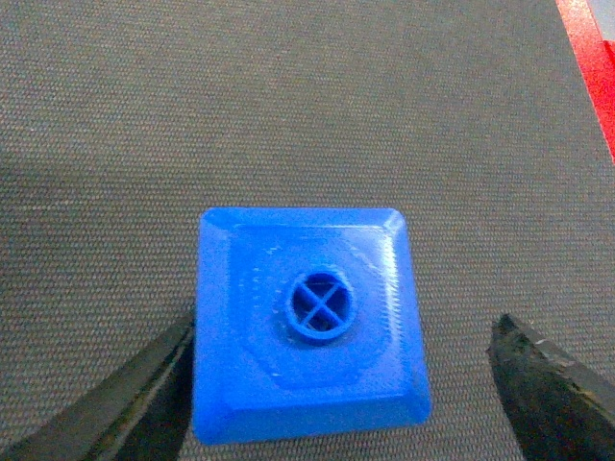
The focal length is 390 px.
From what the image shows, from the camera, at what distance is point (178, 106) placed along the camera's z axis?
15.0cm

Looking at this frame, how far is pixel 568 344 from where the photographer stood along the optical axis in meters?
0.139

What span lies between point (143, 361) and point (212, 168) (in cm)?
8.4

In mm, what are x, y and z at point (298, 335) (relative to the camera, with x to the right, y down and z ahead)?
(-3, 18, 70)

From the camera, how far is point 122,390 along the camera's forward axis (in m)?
0.068

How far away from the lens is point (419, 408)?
0.075 meters

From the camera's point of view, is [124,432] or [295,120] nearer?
[124,432]

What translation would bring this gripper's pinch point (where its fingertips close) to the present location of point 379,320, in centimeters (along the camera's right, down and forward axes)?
(0.4, -0.7, -2.6)

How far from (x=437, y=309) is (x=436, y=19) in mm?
150

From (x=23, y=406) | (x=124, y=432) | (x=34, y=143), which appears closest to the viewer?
(x=124, y=432)

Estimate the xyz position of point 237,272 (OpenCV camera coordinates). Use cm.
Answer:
(-1.5, 0.7, 7.6)

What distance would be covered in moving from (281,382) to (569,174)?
0.564 ft

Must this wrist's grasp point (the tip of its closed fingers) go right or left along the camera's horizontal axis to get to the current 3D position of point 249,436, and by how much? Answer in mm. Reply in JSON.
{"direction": "left", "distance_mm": 21}

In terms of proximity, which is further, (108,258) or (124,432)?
(108,258)

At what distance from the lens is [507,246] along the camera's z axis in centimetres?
15.4

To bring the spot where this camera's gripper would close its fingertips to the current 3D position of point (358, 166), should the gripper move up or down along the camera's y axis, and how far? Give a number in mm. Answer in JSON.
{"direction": "up", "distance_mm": 52}

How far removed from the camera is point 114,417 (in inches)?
2.47

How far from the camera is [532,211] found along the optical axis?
163 millimetres

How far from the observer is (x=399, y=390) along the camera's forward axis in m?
0.073

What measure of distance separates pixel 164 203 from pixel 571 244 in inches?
6.58

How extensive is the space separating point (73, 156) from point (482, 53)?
0.190 m

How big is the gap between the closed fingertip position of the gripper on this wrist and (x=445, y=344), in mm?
58

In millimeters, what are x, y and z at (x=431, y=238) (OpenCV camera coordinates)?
(45, 0, 149)

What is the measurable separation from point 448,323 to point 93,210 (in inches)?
5.14

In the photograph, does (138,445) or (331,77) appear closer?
(138,445)

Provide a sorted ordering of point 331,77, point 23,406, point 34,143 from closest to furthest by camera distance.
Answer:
1. point 23,406
2. point 34,143
3. point 331,77

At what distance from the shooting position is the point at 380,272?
7.9 cm
